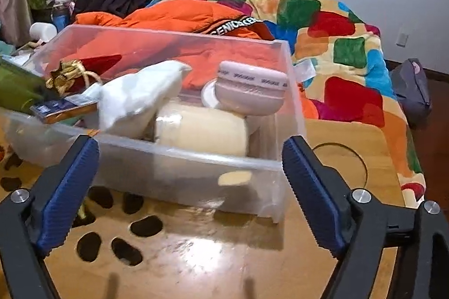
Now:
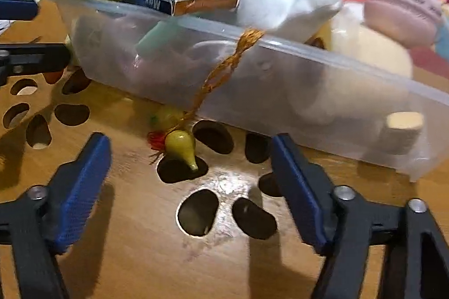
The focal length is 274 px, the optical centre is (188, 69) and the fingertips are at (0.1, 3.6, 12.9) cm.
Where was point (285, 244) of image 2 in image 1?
[149, 270]
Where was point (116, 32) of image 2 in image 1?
[28, 131]
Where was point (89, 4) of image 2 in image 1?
[7, 114]
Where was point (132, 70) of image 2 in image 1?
[44, 153]
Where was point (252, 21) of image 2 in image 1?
[103, 121]
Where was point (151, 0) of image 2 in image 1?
[38, 113]
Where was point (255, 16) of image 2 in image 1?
[103, 118]
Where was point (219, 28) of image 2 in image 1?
[75, 131]
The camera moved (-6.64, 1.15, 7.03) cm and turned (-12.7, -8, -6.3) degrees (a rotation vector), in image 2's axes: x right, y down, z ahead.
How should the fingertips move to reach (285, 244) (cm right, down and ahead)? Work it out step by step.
In image 1: (149, 270)
Lens distortion: too large to triangulate
Depth by eye ≈ 11.2 cm
Right of the camera ≈ 5.0 cm
Down from the camera ≈ 9.0 cm
Offset = (right, down, depth) − fingertips = (5.0, 9.0, 11.2) − (0.1, 3.6, 12.9) = (4.9, 5.4, -1.7) cm
Would closing now pinch that exact spot? no
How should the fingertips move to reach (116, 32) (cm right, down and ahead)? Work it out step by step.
In image 1: (28, 131)
Lens distortion: too large to triangulate
Depth by eye ≈ 13.9 cm
Right of the camera = (x − centre x) × depth / focal length = (116 − 188) × 13.9 / 274 = -3.7 cm
Down from the camera = (y − centre y) × depth / focal length = (32 − 69) × 13.9 / 274 = -1.9 cm
Offset = (right, down, depth) − fingertips = (-3.7, -1.9, 13.9) − (0.1, 3.6, 12.9) = (-3.8, -5.5, 1.0) cm
Would closing now pinch that exact spot? no
